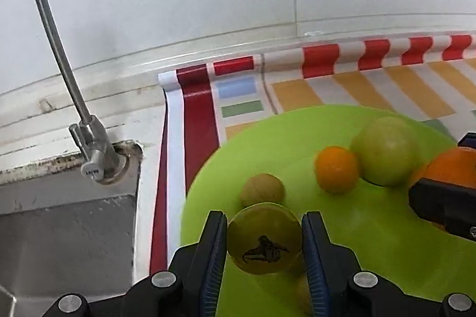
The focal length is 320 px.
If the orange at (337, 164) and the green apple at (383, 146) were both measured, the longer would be the green apple.
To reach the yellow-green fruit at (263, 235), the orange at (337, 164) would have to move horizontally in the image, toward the left.
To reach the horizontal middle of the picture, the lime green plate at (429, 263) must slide left.
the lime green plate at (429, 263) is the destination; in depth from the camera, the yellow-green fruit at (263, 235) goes farther
